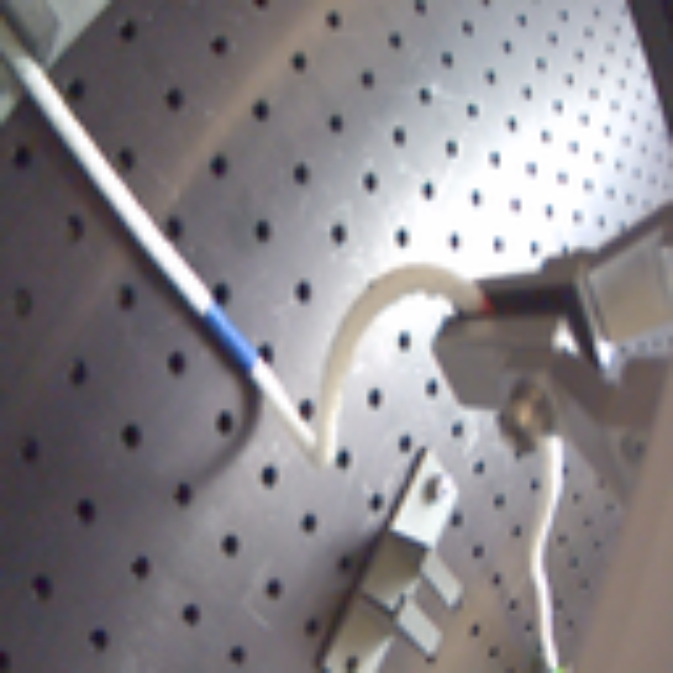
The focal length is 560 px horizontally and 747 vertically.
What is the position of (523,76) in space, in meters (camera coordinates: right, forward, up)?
(0.108, 0.302, 0.118)

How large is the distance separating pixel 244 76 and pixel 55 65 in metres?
0.071

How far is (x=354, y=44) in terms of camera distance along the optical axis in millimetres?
228

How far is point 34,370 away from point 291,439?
0.099 m

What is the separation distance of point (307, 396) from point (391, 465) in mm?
52

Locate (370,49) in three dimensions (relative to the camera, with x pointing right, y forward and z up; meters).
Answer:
(0.013, 0.234, 0.097)

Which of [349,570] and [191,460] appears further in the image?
[349,570]

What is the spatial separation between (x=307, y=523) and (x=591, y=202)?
0.256m

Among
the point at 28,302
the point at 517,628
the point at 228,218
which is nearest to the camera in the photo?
the point at 28,302

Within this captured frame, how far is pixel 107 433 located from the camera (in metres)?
0.172

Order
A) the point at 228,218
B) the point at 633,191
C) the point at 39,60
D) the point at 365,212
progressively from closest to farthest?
the point at 39,60 < the point at 228,218 < the point at 365,212 < the point at 633,191

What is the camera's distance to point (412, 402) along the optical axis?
0.252m

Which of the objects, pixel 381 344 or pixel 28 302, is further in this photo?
pixel 381 344

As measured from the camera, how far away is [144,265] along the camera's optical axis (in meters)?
0.178

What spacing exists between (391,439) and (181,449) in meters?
0.097

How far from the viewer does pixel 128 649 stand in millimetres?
175

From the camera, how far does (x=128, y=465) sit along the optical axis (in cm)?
17.6

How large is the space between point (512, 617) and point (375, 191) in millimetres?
207

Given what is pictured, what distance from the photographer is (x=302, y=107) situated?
0.213 meters

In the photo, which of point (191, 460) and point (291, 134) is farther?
point (291, 134)

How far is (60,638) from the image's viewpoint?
0.161 m

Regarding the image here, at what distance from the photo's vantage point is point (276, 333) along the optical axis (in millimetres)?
209

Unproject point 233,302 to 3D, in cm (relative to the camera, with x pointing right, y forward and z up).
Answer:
(-3.9, 19.9, 1.0)
